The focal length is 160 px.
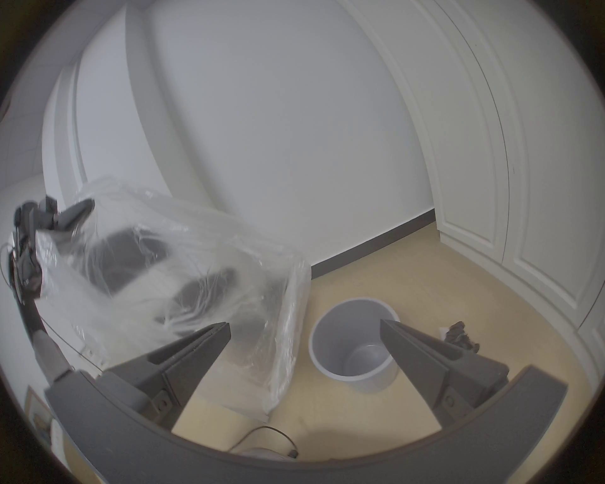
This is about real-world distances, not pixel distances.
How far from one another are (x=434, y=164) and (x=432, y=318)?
2.037ft

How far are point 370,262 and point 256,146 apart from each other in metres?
0.897

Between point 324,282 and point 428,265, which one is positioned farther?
point 324,282

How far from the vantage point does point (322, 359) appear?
0.357m

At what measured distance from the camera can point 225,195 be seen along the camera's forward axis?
0.819 m

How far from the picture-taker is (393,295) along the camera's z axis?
64.0cm

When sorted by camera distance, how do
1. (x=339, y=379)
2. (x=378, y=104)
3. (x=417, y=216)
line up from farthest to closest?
1. (x=417, y=216)
2. (x=378, y=104)
3. (x=339, y=379)

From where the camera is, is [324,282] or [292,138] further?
[324,282]

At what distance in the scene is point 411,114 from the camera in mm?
500

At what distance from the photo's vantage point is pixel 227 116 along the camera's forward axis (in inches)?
25.77

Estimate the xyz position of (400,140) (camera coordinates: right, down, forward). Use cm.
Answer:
(54.5, -56.9, 72.2)

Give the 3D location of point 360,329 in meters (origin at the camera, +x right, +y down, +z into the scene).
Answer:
(0.187, 0.280, 0.472)

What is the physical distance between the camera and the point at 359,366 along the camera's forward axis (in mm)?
452

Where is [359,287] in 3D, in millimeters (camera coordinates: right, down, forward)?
(293, 228, 785)

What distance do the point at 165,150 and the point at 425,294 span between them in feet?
4.318

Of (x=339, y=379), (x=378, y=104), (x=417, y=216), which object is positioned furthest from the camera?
(x=417, y=216)

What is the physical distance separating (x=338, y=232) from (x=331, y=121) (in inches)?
23.58

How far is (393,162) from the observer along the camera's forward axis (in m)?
0.773

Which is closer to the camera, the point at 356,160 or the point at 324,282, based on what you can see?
the point at 356,160

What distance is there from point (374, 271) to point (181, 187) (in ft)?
3.449

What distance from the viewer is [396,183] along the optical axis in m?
0.818

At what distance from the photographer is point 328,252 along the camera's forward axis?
97.3cm

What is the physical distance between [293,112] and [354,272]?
915 mm
